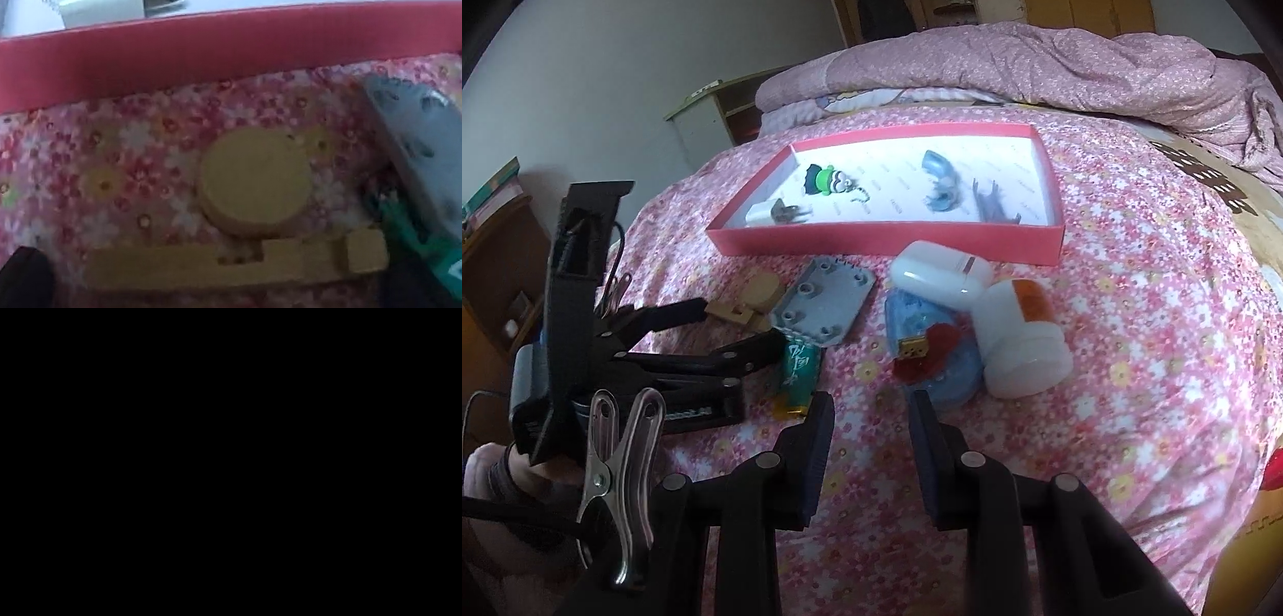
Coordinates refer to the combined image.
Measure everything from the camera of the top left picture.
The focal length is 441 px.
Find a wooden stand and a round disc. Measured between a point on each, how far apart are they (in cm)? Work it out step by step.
Wooden stand: at (233, 266), depth ≈ 10.4 cm
Round disc: at (256, 181), depth ≈ 11.6 cm
Gap in the image plane ≈ 2.1 cm
Depth gap = 11.6 - 10.4 = 1.2 cm
Straight-line distance = sqrt(gap in the image plane^2 + depth gap^2) = sqrt(2.1^2 + 1.2^2) = 2.4 cm
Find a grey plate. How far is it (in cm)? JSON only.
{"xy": [442, 165], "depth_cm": 11.1}
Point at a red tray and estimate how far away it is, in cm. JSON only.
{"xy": [161, 72], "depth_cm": 14.0}
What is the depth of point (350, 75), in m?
0.154
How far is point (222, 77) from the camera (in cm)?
14.9
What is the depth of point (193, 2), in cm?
17.3
